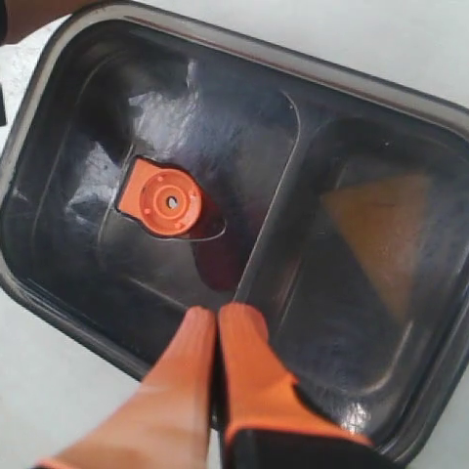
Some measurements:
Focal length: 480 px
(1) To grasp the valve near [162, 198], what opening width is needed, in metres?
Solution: 0.041 metres
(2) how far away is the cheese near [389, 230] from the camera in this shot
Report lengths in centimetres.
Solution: 24.3 centimetres
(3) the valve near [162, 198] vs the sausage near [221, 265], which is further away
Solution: the sausage
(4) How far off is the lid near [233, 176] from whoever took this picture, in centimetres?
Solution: 28.0 centimetres
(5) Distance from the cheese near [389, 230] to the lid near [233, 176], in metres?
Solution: 0.091 metres
